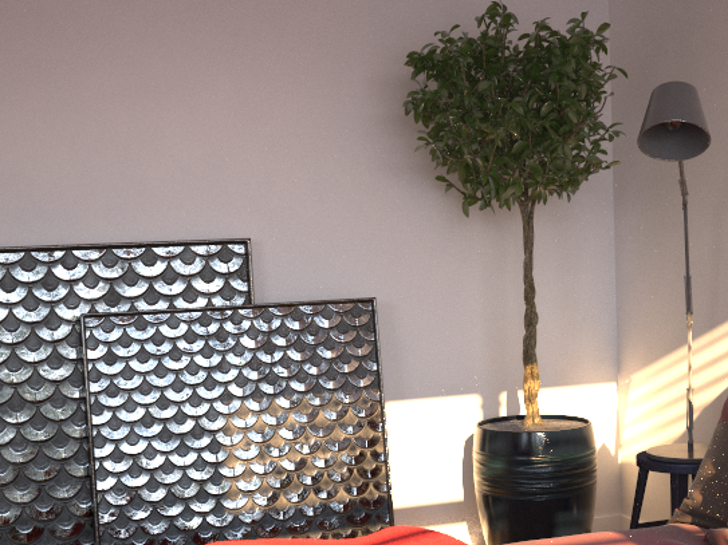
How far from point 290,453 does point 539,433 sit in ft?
2.81

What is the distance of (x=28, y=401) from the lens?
3907 mm

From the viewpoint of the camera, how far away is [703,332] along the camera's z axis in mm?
4158

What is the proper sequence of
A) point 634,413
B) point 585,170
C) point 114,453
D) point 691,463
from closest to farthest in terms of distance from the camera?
point 691,463 → point 114,453 → point 585,170 → point 634,413

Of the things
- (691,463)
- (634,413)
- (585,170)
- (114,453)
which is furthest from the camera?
(634,413)

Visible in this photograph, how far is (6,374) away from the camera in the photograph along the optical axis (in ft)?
12.8

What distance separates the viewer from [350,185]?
437 cm

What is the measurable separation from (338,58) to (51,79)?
39.9 inches

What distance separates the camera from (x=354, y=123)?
4369mm

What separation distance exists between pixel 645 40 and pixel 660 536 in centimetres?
242

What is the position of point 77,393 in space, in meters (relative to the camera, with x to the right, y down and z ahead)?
(-0.96, 0.40, 3.96)

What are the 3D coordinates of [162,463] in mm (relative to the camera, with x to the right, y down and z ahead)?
(-668, 638, 3928)

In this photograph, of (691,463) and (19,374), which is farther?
(19,374)

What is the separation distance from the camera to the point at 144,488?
3.90 m

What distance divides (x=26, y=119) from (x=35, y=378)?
862 millimetres

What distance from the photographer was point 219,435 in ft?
13.1

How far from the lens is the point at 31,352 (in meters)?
3.92

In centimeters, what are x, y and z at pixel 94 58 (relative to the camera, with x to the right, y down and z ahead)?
(-91, -72, 408)

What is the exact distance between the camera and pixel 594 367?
469 centimetres

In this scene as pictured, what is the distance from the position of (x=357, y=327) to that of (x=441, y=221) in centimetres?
57

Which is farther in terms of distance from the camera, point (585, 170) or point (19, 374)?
point (585, 170)

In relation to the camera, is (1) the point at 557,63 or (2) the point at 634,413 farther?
(2) the point at 634,413

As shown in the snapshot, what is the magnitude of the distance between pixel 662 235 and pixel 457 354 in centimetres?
88
